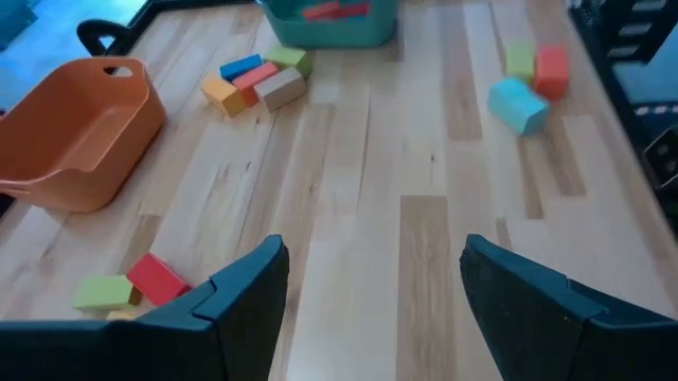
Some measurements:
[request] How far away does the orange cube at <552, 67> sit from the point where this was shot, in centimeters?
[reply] Estimated at 39.5 centimeters.
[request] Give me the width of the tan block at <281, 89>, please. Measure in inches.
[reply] It's about 1.6 inches across.
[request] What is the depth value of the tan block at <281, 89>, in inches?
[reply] Roughly 17.8 inches.
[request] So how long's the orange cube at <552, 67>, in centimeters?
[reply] 6.8 centimeters or so.
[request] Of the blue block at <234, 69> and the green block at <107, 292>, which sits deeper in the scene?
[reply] The blue block, it's more distant.
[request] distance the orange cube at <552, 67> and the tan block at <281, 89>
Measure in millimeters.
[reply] Best guess: 330 millimeters.
